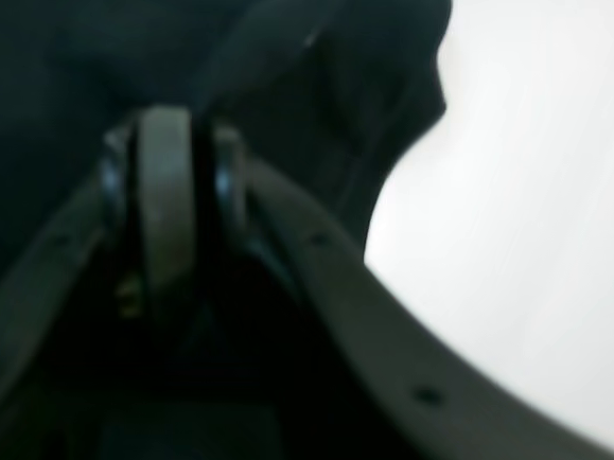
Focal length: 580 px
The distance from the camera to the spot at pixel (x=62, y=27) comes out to 15.1 cm.
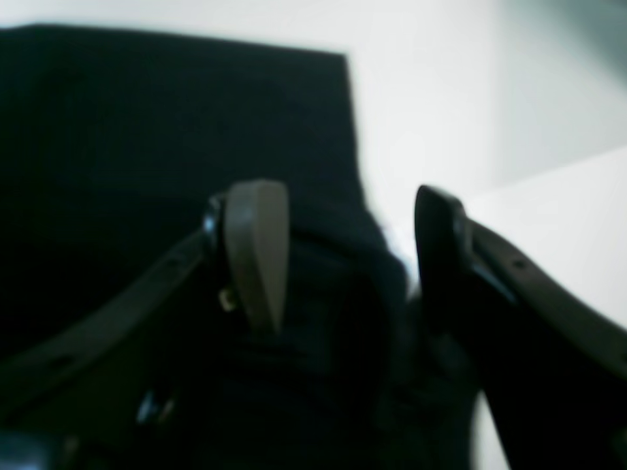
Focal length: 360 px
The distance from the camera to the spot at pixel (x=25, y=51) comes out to 17.3 cm.
